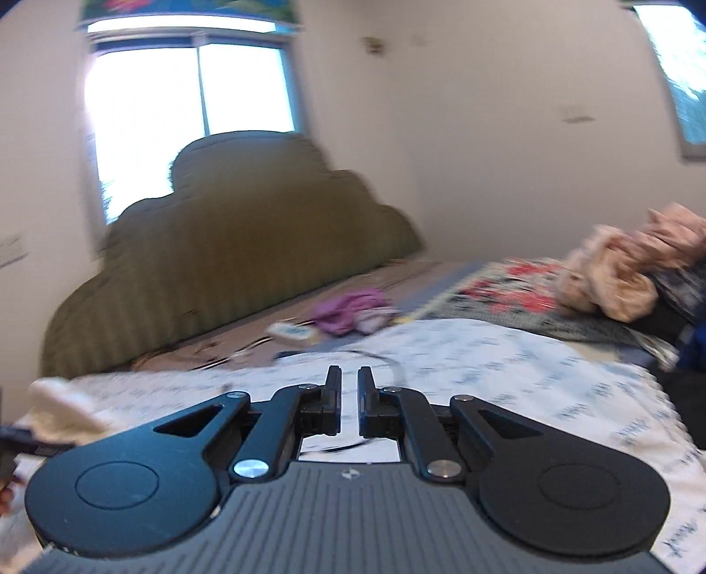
Point to the script-printed sheet, then give the depth in cm.
(x=508, y=367), 39.0 centimeters
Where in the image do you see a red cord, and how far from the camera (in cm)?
No red cord in view.
